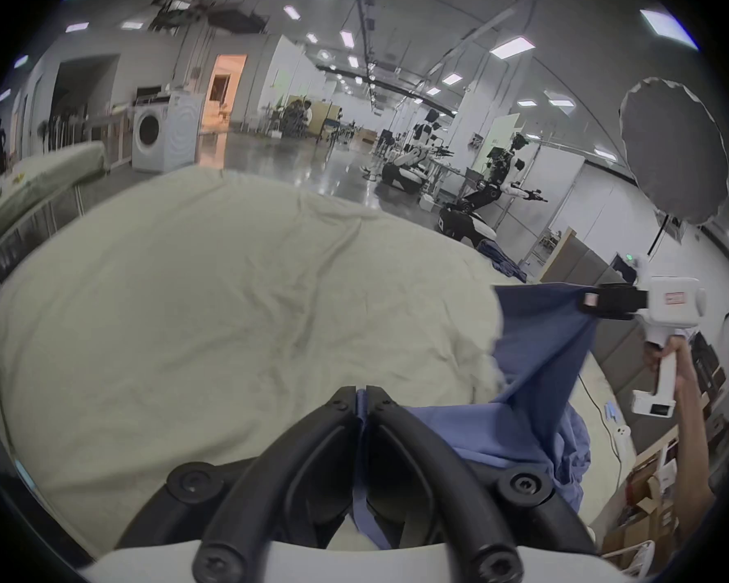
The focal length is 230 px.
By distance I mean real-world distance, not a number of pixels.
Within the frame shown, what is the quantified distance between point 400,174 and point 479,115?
343.5 cm

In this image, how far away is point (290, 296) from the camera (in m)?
0.385

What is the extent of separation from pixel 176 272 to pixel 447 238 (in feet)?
3.332

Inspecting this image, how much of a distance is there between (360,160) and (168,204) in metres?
5.540

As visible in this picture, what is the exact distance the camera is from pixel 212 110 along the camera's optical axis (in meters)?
4.246

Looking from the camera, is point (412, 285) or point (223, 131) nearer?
point (412, 285)

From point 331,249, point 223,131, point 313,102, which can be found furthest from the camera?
point 313,102

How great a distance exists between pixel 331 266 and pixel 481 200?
8.361ft

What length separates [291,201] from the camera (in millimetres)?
714

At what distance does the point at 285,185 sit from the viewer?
82.6 cm

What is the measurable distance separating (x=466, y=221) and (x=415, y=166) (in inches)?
83.82

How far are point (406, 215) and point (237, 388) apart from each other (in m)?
2.851

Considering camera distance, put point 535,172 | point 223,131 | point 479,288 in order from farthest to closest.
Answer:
1. point 223,131
2. point 535,172
3. point 479,288

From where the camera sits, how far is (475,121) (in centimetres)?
439.3

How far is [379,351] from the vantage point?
36.6 centimetres

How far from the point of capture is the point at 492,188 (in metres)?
2.242

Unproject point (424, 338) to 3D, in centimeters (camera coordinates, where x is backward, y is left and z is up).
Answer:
(-42.8, -11.4, -8.9)

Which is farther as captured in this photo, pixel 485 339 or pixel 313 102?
pixel 313 102

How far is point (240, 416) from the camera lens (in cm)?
21.4

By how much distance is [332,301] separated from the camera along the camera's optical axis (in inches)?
16.35

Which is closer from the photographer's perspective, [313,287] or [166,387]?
[166,387]

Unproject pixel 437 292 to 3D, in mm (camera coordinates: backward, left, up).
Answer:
(-579, -188, -3)

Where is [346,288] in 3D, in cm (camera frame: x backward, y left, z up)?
(-45.9, 3.6, 0.6)
